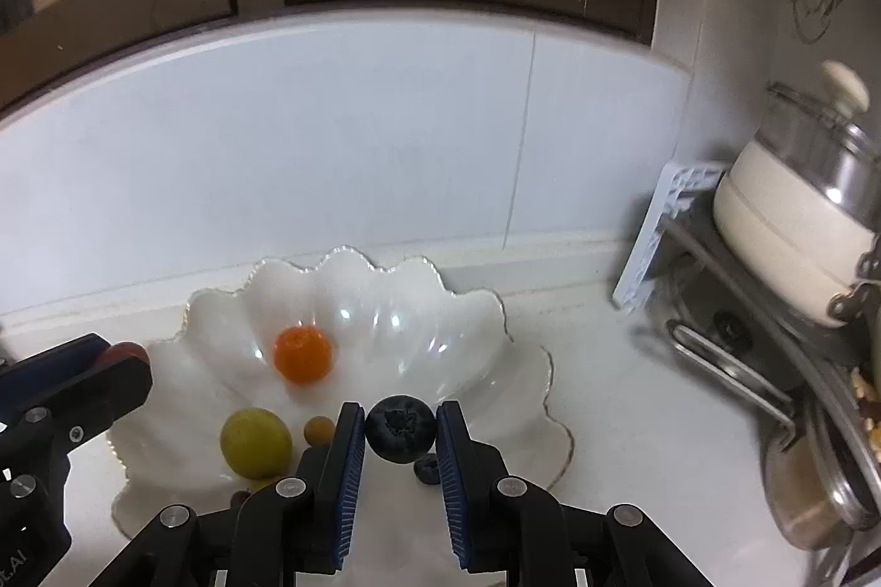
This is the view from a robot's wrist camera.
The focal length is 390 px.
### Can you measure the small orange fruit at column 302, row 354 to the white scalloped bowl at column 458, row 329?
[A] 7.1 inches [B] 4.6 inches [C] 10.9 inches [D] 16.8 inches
[B]

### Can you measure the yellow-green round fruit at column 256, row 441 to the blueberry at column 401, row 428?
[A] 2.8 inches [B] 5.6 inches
[B]

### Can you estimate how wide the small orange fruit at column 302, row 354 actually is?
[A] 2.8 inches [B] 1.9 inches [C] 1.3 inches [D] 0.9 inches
[B]

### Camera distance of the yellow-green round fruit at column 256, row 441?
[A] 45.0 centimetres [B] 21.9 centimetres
[B]

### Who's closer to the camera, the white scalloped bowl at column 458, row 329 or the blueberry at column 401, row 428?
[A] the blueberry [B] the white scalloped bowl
[A]

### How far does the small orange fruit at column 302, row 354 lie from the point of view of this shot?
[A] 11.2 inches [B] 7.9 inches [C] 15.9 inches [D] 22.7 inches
[A]

